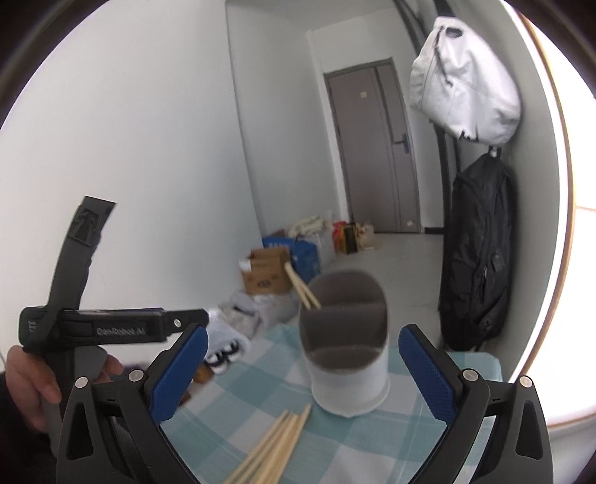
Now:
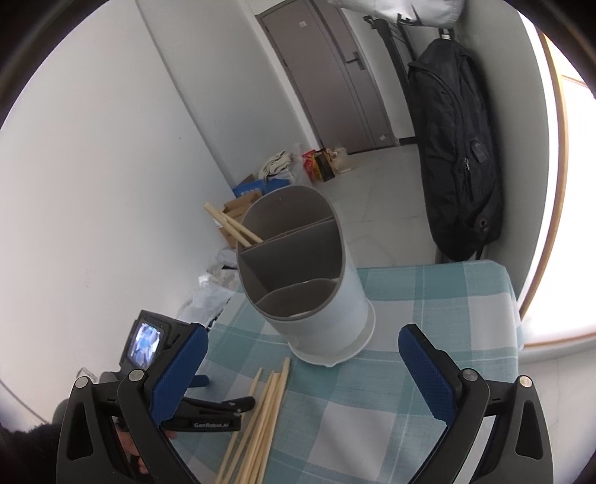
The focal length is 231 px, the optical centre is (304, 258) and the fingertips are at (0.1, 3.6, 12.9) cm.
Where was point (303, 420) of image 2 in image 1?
[315, 456]
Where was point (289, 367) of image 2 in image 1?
[309, 412]
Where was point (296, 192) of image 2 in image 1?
[356, 275]
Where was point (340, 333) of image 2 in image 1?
[363, 391]
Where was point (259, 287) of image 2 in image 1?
[308, 342]
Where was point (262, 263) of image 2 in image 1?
[316, 324]
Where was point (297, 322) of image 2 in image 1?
[336, 376]
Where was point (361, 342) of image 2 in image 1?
[376, 402]
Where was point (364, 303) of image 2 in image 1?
[385, 372]
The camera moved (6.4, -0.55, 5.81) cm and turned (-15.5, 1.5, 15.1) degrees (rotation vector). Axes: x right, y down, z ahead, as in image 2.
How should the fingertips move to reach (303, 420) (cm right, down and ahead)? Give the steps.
Match in image 1: (315, 456)
Lens distortion: too large to triangulate
Depth ≈ 20.4 cm
Right of the camera ≈ -0.1 cm
Down from the camera ≈ 17.4 cm
From the fingertips = (right, down, depth) - fingertips = (-0.1, 17.4, 20.4) - (0.1, 3.6, 12.9) = (-0.2, 13.8, 7.5) cm
If I closed now, would that point be between the fingertips? no
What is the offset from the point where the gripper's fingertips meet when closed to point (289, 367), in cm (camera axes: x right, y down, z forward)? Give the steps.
Match in image 1: (309, 412)
Lens distortion: too large to triangulate
Depth ≈ 26.5 cm
Right of the camera ≈ -1.9 cm
Down from the camera ≈ 13.7 cm
From the fingertips = (right, down, depth) - fingertips = (-1.9, 13.7, 26.5) - (0.1, 3.6, 12.9) = (-2.0, 10.1, 13.6) cm
If I closed now, would that point be between the fingertips? no
